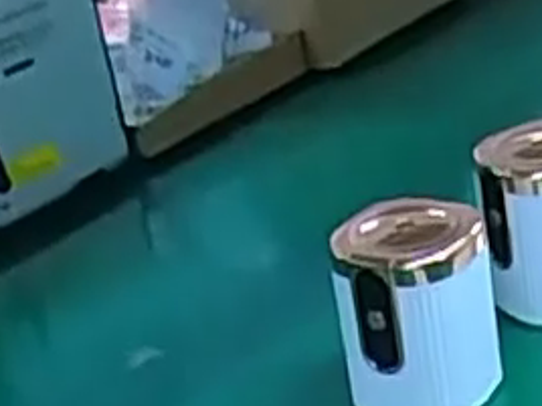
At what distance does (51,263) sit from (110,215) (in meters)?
0.06

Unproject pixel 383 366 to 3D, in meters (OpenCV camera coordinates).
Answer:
(0.042, 0.061, 0.489)

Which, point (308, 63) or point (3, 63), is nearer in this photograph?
point (3, 63)

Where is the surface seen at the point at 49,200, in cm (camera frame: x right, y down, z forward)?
(-12.2, -0.1, 75.2)

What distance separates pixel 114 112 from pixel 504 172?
1.036 feet

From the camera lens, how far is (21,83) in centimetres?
73.2

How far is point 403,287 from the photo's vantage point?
469 mm

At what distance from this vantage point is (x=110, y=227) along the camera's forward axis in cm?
79.4

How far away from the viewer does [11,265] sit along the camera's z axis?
732 millimetres

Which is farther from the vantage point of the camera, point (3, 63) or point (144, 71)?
point (144, 71)

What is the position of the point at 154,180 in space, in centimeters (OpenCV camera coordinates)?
(-6.9, -1.3, 80.4)

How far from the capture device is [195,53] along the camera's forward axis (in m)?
0.84

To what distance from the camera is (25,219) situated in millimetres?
740

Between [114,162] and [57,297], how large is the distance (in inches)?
3.65

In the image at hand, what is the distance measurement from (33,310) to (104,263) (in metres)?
0.07

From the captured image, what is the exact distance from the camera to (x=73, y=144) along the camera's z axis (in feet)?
2.50

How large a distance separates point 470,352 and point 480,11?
0.56 m

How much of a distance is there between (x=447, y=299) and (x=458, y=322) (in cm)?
1.1

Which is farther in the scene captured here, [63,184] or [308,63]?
[308,63]

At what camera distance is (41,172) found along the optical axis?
74.6cm

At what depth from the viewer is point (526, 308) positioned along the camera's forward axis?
1.779 feet
